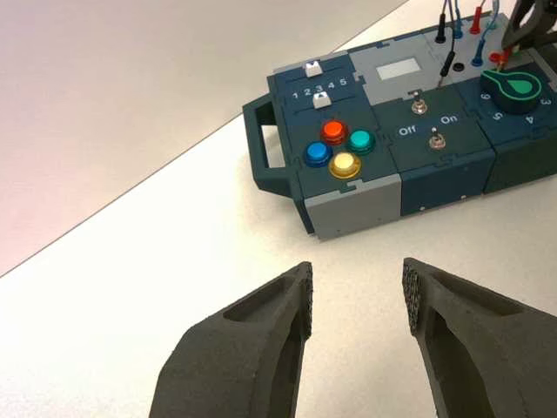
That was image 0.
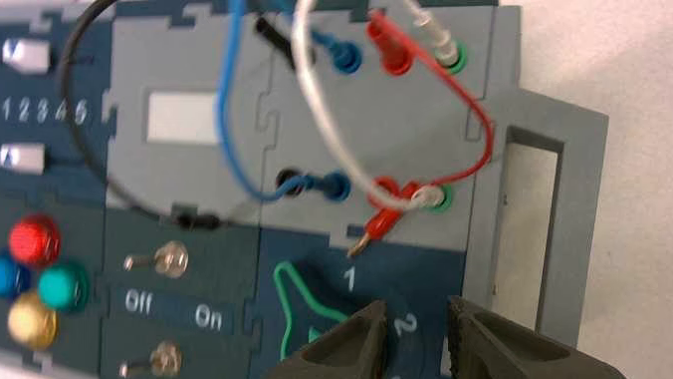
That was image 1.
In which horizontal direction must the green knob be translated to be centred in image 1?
right
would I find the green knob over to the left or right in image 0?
right
